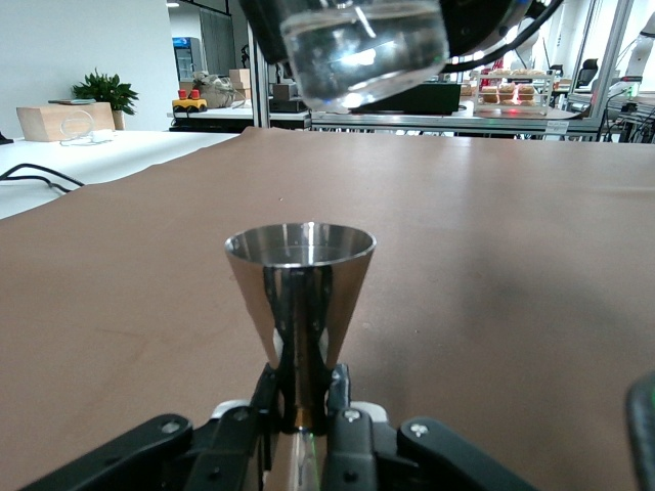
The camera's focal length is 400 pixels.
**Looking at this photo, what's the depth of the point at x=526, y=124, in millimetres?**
1649

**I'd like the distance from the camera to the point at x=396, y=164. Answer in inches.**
31.8

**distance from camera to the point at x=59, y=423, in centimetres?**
21.0

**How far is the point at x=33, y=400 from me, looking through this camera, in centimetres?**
22.5

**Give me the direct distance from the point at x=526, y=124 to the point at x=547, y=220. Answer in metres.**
1.366

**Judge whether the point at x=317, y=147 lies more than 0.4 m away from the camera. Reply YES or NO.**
YES

